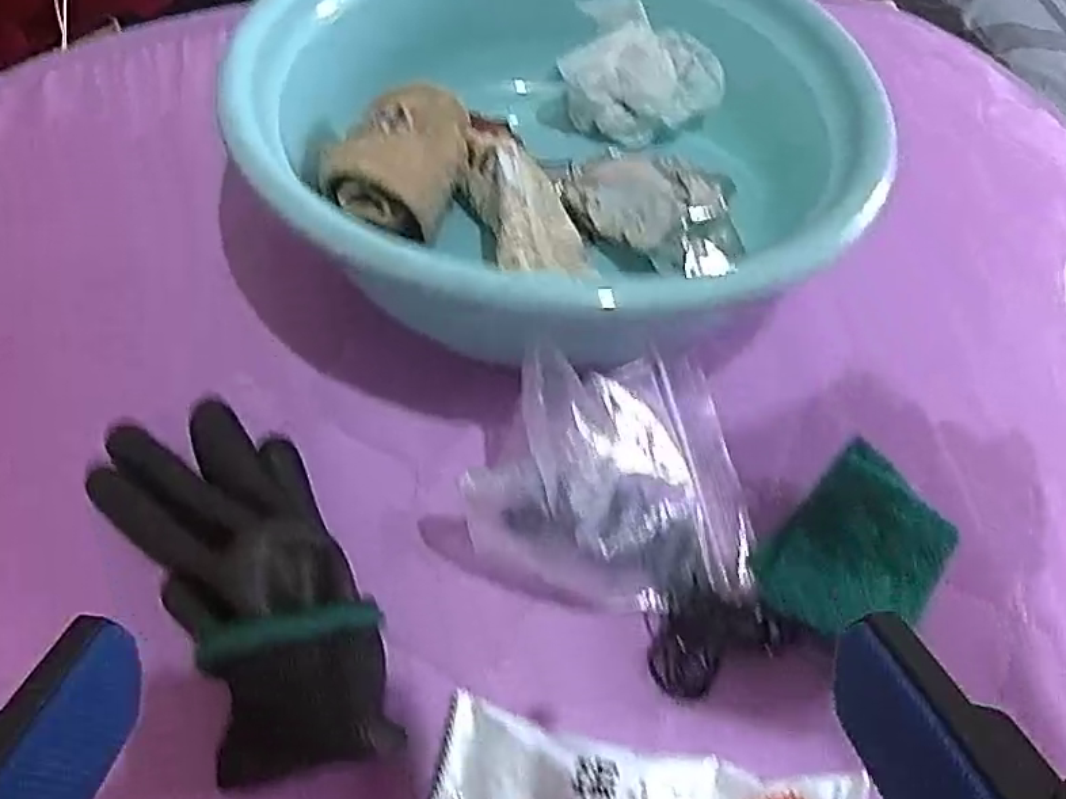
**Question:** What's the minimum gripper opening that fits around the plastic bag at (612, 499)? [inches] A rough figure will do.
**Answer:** I'd say 3 in.

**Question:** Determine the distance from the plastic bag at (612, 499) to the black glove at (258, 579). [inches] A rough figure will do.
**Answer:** About 4 in.

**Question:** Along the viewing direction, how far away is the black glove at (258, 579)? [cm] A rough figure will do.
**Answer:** Looks like 25 cm.

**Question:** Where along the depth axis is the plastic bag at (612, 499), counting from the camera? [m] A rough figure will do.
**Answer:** I'd say 0.25 m.

